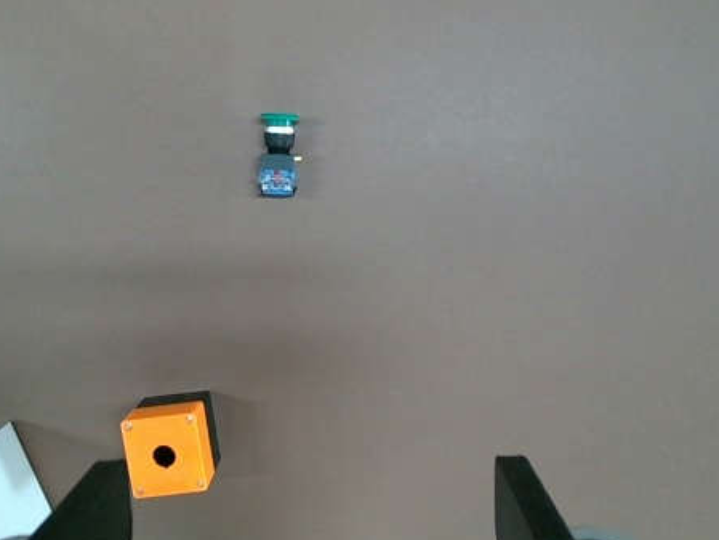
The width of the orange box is 0.088 meters.
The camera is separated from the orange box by 0.589 meters.
